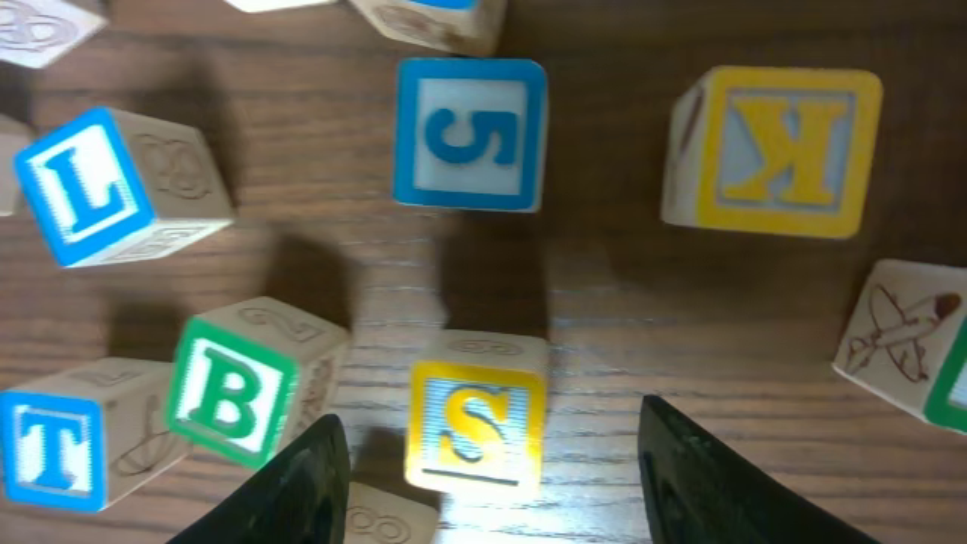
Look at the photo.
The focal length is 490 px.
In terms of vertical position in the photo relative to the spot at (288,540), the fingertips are further up.
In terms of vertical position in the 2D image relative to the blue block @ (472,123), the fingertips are further down.
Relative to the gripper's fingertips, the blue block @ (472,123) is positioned 0 centimeters to the left, 6 centimeters up and 3 centimeters forward.
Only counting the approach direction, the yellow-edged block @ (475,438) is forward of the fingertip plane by 1 centimeter.
